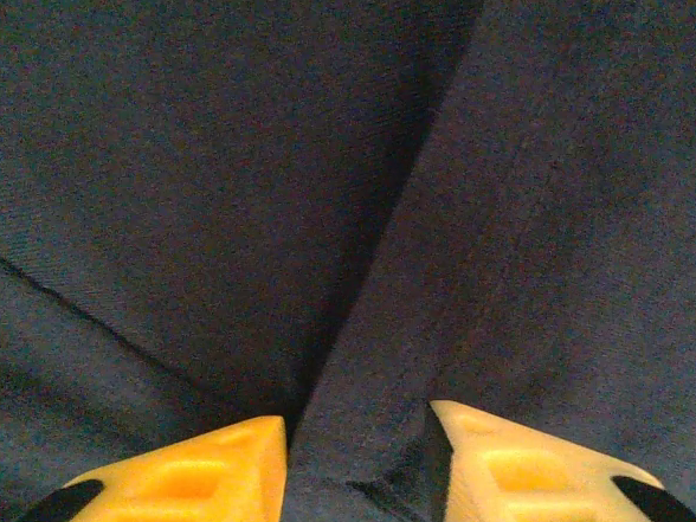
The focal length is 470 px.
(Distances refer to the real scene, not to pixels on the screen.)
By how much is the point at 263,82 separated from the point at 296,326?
4.6 cm

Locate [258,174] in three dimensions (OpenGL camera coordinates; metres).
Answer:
(-0.016, 0.015, -0.081)

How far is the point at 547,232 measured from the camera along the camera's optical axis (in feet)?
0.281

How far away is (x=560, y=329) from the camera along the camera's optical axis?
0.093 metres

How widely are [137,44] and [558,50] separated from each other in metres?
0.067

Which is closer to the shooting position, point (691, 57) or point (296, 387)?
point (691, 57)

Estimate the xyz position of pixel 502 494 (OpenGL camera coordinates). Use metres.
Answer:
(0.021, -0.031, -0.062)

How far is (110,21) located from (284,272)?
5.0 centimetres

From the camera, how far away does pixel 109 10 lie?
69mm

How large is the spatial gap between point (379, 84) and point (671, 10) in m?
0.048

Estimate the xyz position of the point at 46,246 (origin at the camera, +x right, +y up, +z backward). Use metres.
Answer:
(-0.054, 0.003, -0.083)

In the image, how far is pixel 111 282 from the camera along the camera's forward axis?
0.087 m

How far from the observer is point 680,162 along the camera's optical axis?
0.083 meters

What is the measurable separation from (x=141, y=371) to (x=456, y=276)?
0.212 feet

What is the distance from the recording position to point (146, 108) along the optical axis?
0.248ft

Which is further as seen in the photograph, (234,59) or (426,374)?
(426,374)

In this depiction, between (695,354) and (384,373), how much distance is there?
66mm

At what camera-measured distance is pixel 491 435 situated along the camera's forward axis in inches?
2.96

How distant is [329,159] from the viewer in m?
0.081

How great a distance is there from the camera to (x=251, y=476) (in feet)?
0.228
